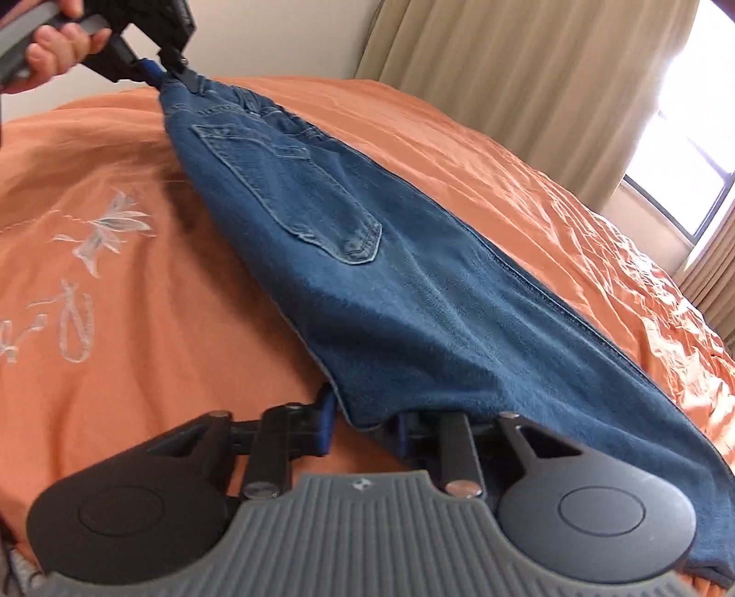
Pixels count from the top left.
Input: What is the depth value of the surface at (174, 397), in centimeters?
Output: 12.5 centimeters
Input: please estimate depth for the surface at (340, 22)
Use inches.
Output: 40.3 inches
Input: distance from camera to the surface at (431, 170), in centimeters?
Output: 39.8 centimeters
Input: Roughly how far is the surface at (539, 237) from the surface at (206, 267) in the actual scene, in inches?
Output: 14.5 inches
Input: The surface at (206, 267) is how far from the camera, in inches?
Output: 7.0 inches
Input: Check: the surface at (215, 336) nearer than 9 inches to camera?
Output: Yes
